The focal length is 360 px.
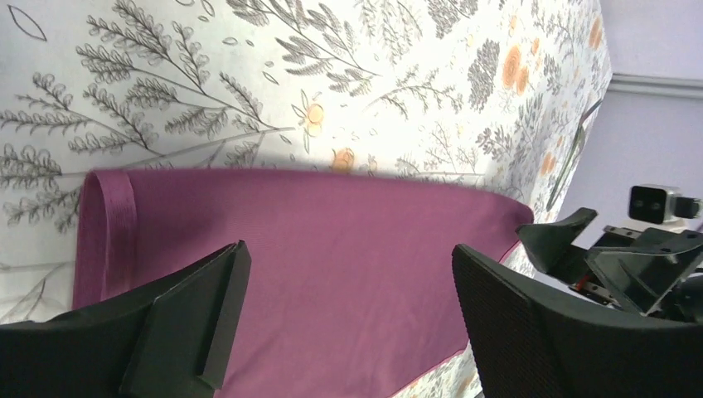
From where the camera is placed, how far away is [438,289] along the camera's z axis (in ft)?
1.26

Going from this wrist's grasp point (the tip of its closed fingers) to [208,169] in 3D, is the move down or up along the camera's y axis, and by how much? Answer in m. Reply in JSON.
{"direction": "up", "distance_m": 0.033}

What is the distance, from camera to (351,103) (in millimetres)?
205

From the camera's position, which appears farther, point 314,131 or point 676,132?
point 676,132

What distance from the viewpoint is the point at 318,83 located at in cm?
18.3

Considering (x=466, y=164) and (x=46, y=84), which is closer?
(x=46, y=84)

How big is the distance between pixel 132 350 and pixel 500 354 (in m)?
0.09

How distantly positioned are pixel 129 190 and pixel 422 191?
0.693 ft

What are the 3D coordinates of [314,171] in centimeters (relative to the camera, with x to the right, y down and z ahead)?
(-2.1, -1.7, 19.7)

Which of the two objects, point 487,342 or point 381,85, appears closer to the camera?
point 487,342

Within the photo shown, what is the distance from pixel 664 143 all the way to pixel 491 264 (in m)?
0.83

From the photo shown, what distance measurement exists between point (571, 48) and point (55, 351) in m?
0.58

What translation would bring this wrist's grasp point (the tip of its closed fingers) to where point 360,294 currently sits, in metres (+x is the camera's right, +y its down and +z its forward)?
(0.008, 0.052, 0.125)

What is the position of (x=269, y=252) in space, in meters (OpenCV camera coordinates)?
(-0.045, 0.027, 0.193)

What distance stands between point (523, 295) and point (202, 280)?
0.09 m

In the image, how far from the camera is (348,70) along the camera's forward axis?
195mm

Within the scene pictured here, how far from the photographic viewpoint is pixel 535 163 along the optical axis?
1.672 feet

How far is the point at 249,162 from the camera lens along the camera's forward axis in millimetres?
169

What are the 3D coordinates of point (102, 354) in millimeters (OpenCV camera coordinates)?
(-45, 27, 64)

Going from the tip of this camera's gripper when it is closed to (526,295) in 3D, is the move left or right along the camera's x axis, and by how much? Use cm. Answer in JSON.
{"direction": "right", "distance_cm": 4.5}

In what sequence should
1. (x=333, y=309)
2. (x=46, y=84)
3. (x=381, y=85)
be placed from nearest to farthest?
(x=46, y=84) → (x=381, y=85) → (x=333, y=309)

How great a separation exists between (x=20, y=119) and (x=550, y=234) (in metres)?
0.46

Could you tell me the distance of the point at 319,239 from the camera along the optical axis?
0.22m

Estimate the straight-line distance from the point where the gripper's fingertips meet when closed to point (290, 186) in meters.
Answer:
0.05

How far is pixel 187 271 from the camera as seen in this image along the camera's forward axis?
107 mm

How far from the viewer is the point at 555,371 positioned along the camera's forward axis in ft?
0.24

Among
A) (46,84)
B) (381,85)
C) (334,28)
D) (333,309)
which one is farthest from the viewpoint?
(333,309)
